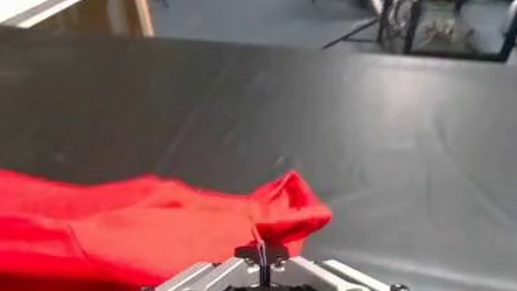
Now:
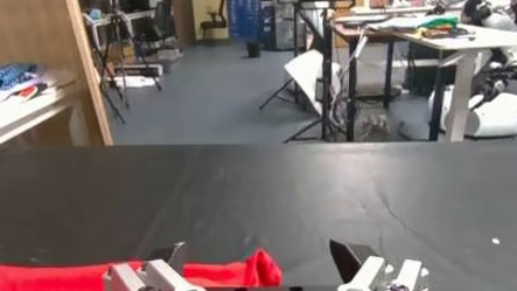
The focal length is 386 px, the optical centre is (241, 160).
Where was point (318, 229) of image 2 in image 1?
[359, 158]
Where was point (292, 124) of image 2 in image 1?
[346, 22]
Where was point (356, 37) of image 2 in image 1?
out of view
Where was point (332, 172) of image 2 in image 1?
[385, 91]
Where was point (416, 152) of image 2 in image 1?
[487, 76]
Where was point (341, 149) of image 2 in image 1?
[400, 63]
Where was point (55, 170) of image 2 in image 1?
[85, 60]
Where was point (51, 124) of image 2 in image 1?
[89, 4]
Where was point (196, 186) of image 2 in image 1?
[231, 92]
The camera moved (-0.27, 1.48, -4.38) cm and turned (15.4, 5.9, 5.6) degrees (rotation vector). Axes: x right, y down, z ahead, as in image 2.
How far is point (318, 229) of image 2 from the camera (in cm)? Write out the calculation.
Same point in image 1: (359, 158)
Lens distortion: small
Corrected for the turn = (359, 158) rotated by (-15.4, -5.9, -5.6) degrees = (324, 253)
Disparity in y = 253 - 229 = 24 px
Pixels from centre = 253 - 160 = 93 px
Depth = (focal length * move down - pixels from centre * move ahead) / disparity = (386 * 1.48 - 93 * (-4.38)) / 24 = (571.28 - (-407.34)) / 24 = 978.62 / 24 = 40.8 cm
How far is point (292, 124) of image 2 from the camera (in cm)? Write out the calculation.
Same point in image 1: (346, 22)
Lens distortion: small
Corrected for the turn = (346, 22) rotated by (-15.4, -5.9, -5.6) degrees = (291, 126)
Disparity in y = 126 - 124 = 2 px, too small to triangulate
Depth by eye ~ 300.1 cm
